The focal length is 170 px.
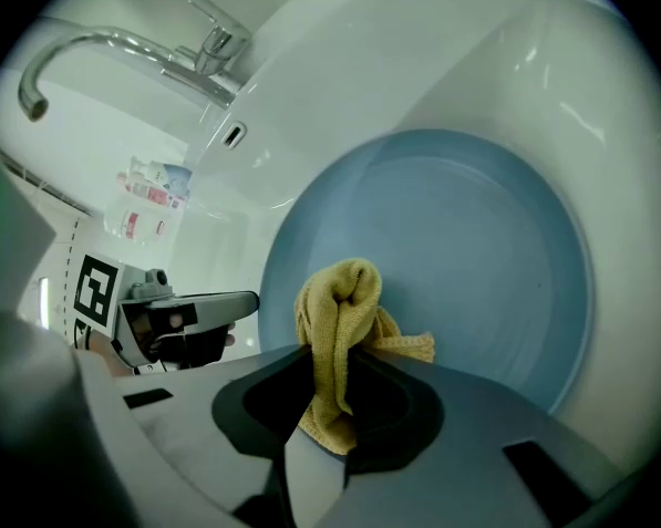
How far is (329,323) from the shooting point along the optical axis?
93mm

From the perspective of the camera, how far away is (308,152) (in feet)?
0.510

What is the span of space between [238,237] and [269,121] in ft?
0.809

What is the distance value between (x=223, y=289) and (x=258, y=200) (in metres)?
0.203

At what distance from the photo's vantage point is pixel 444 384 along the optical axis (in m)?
0.053

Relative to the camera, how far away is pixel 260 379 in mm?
61

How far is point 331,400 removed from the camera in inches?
3.73

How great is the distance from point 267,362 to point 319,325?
0.114 ft

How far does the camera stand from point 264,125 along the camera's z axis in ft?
0.449

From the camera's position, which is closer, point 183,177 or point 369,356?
point 369,356

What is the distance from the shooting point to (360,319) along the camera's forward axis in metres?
0.095

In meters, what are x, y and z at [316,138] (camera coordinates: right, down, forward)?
(-0.014, -0.121, 0.140)

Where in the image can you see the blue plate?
(473, 254)

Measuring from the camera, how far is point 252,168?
19.8cm

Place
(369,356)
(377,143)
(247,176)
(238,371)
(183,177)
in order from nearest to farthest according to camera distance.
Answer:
(238,371) → (369,356) → (377,143) → (247,176) → (183,177)

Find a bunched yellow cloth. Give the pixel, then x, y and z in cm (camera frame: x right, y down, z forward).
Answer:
[346,308], at (0.9, 2.7, 9.8)

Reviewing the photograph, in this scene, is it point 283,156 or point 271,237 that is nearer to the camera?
point 283,156

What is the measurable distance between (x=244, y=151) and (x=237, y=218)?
0.632 ft

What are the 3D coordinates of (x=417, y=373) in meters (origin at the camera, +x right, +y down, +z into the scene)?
(0.040, 0.050, 0.063)
